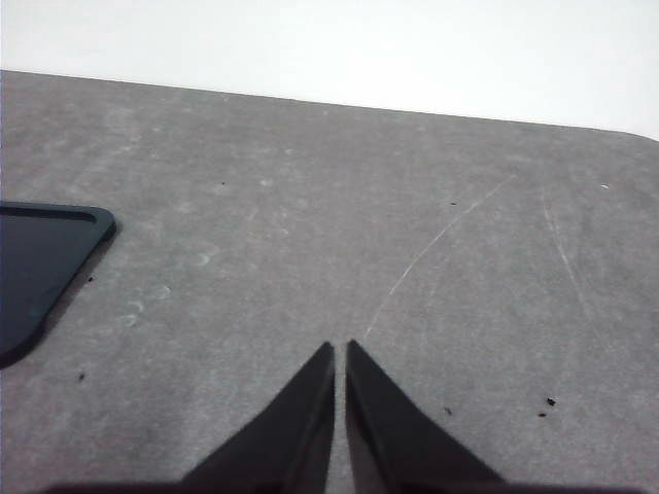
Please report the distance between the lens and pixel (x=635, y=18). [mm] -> It's roughly 632 mm from the lens.
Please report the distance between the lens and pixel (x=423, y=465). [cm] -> About 6.9 cm.
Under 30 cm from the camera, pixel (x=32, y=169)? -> No
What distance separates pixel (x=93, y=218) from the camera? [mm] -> About 367 mm.
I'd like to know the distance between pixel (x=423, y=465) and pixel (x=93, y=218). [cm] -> About 36.5 cm, straight-line.
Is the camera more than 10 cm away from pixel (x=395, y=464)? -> No
